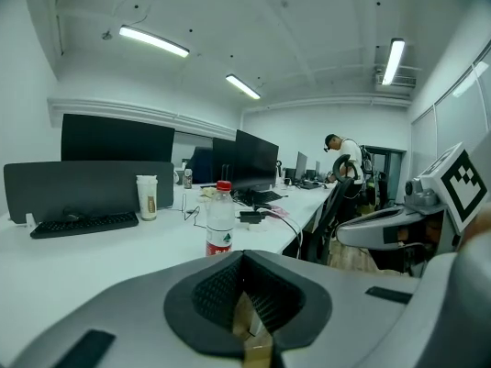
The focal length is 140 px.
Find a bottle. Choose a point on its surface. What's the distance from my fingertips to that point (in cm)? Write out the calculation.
Where the fingertips would meet: pixel (248, 248), depth ≈ 11.0 cm
Bottle: pixel (219, 221), depth ≈ 28.5 cm
Ahead = object depth - fingertip depth = 28.5 - 11.0 = 17.5 cm
Right of the fingertips ≈ -4.8 cm
Down from the fingertips ≈ 2.4 cm
Straight-line distance = √(ahead² + right² + down²) = √(17.5² + (-4.8)² + 2.4²) = 18.3 cm
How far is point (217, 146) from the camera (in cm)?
105.2
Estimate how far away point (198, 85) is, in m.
3.11
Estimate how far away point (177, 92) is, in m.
2.78
